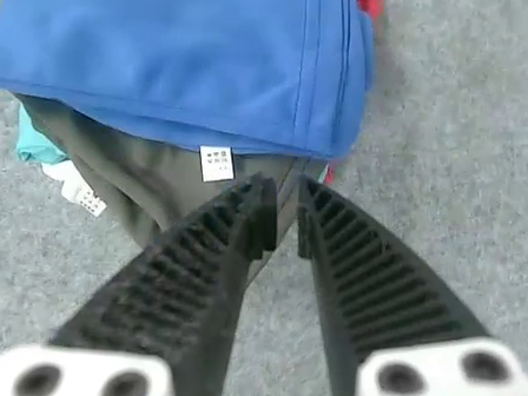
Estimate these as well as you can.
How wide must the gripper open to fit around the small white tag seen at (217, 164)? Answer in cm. About 1.5 cm.
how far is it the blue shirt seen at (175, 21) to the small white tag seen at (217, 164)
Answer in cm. About 7.0 cm.
